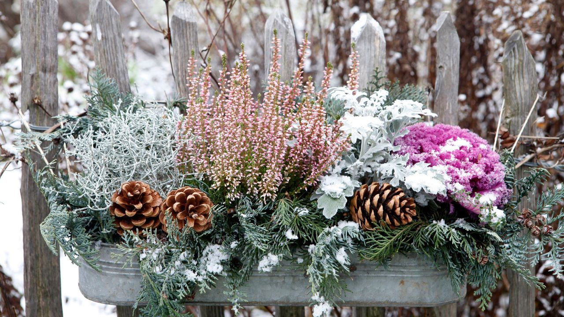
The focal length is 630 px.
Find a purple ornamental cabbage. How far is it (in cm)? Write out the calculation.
Position in the image: (458, 164)
Edges: (408, 127), (508, 198)
Span in the image = √((508 − 408)² + (198 − 127)²) = 123 px
True span ≈ 18.3 cm
Depth = focal length × true span / span in the image = 630 × 18.3 / 123 = 93.7 cm
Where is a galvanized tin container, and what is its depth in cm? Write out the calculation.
Position in the image: (287, 284)
Edges: (78, 284), (465, 289)
Span in the image = √((465 − 78)² + (289 − 284)²) = 387 px
True span ≈ 58.3 cm
Depth = focal length × true span / span in the image = 630 × 58.3 / 387 = 94.9 cm
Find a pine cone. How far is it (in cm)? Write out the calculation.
Position in the image: (381, 206)
Edges: (350, 204), (414, 208)
Span in the image = √((414 − 350)² + (208 − 204)²) = 64 px
True span ≈ 9.3 cm
Depth = focal length × true span / span in the image = 630 × 9.3 / 64 = 91.5 cm
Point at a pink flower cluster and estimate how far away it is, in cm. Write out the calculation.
Position in the image: (258, 130)
Edges: (179, 123), (344, 137)
Span in the image = √((344 − 179)² + (137 − 123)²) = 166 px
True span ≈ 24.6 cm
Depth = focal length × true span / span in the image = 630 × 24.6 / 166 = 93.4 cm
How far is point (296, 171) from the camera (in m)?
0.948
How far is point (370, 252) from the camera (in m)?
0.894
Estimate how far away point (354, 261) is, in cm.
92.7
